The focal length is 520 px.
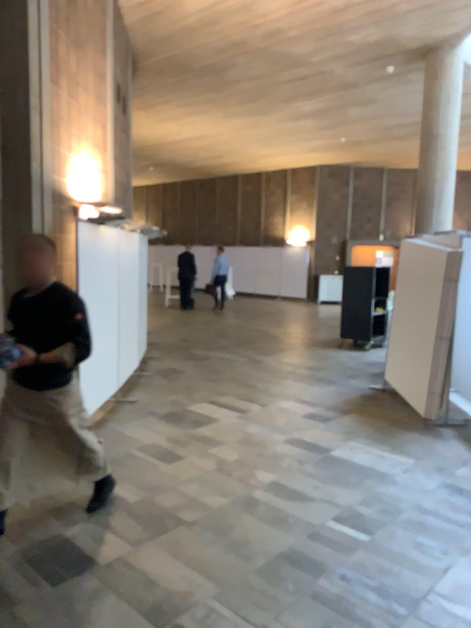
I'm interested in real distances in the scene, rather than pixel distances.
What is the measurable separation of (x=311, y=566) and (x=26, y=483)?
5.53 feet

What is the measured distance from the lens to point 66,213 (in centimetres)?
472

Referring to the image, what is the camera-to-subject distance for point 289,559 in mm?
2904

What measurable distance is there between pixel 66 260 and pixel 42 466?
224 centimetres

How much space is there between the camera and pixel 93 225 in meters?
4.97

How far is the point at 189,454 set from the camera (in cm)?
432

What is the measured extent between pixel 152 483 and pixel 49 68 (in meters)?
3.40

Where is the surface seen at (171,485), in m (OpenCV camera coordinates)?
(-0.47, 1.25, 3.74)

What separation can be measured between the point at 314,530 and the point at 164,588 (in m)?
1.03

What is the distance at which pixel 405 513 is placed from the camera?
344 centimetres

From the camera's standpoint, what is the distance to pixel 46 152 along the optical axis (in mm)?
4332

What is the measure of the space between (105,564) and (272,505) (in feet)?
3.86

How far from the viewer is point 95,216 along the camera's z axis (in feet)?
15.8

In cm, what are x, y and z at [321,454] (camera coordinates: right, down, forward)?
(72, 120, 439)

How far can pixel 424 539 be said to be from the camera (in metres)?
3.12

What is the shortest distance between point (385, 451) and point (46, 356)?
297cm

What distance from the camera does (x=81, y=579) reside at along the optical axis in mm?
2678

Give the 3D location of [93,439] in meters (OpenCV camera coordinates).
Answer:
(-0.93, 0.82, 3.36)
